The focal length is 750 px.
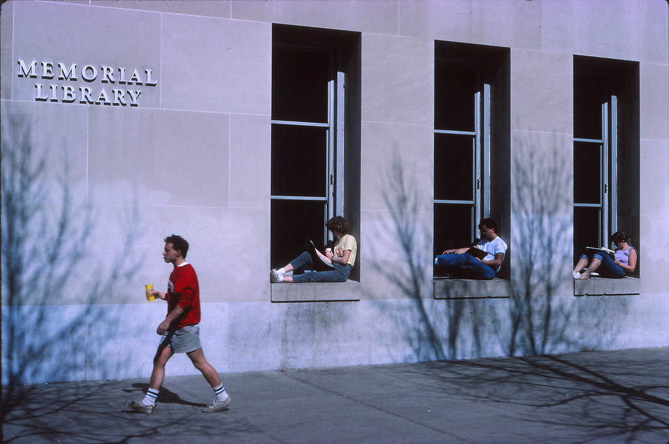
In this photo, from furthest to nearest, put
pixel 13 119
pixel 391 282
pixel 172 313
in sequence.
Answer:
pixel 391 282
pixel 13 119
pixel 172 313

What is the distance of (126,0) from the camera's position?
30.1 feet

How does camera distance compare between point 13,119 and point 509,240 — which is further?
point 509,240

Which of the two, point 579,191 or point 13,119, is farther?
point 579,191

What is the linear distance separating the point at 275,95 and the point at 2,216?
4099 millimetres

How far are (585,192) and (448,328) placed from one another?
388 cm

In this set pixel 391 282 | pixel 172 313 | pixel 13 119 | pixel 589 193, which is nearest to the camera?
pixel 172 313

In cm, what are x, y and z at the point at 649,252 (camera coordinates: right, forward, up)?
(512, 1221, -49)

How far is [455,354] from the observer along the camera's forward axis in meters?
10.8

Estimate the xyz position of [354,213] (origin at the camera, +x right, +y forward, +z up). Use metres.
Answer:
(0.28, 10.42, 0.12)

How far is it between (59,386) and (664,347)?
30.3 feet

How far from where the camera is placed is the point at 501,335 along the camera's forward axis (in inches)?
437

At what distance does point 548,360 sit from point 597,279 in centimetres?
183

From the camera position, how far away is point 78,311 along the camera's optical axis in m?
8.82

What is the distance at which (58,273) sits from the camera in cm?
875

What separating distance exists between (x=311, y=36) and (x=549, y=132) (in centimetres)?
394

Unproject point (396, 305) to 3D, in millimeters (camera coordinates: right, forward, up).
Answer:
(866, 10438, -1165)

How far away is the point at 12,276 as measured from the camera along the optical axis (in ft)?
28.2

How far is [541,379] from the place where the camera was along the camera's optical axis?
30.5 feet

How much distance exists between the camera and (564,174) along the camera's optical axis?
11578 mm

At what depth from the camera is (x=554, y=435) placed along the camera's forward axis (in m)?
6.45

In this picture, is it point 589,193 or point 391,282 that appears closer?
point 391,282

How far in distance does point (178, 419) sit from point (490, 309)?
5.50 m
